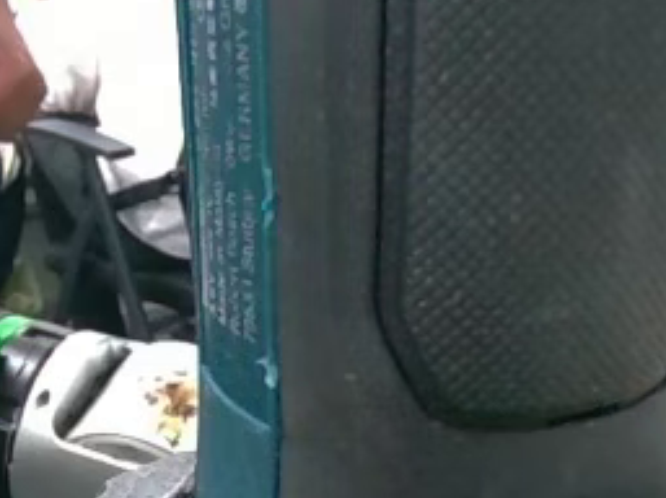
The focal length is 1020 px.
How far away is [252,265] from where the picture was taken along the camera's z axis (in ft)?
0.21

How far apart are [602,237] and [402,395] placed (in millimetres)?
15

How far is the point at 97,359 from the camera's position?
0.898 feet

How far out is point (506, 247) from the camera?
0.199 feet

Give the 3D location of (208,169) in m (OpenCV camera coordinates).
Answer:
(-0.008, -0.005, 0.068)

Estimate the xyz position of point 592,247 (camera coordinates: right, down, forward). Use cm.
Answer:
(1.6, 0.0, 6.2)

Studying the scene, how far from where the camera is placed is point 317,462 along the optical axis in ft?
0.21

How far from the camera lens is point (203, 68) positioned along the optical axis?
0.07 meters

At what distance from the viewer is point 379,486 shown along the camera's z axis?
0.06 m

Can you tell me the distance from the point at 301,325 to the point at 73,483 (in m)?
0.22

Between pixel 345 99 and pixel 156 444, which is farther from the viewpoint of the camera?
pixel 156 444

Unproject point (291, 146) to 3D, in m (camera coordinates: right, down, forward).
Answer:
(-0.002, -0.006, 0.062)

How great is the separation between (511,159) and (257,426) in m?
0.02

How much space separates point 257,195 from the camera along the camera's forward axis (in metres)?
0.06

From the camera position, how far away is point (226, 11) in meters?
0.06

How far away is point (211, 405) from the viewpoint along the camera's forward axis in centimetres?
7.2

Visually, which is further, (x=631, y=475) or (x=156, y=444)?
(x=156, y=444)
